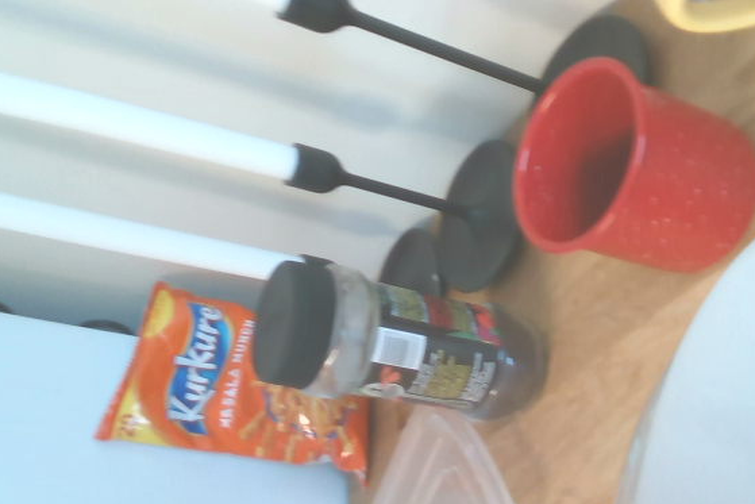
### gripper aperture needed for the jar located at [403, 347]? Report lengths in m.
0.055

### what length is the red cup located at [632, 170]
Report lengths in m.
0.104

### From this vantage point, how far off is the jar located at [403, 347]? Report lengths in m.
0.411

### Hey, how wide's the red cup located at [632, 170]? Report lengths in m.
0.070

### What's your best estimate of how long the jar located at [403, 347] is? Report lengths in m.
0.158

### How far does the red cup located at [632, 170] lie from the point of view of this shot? Report lengths in m.
0.315

